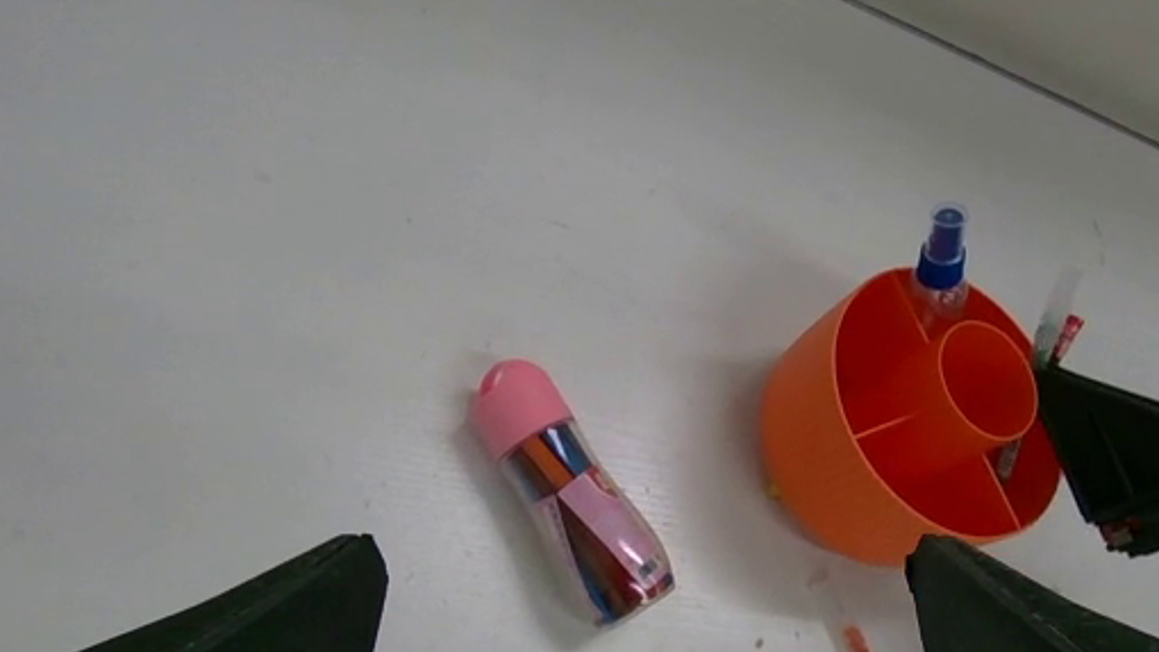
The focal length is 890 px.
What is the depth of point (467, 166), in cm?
47.5
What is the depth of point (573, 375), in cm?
46.2
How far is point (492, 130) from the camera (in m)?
0.489
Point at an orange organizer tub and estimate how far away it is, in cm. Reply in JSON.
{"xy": [889, 421], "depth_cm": 43.5}
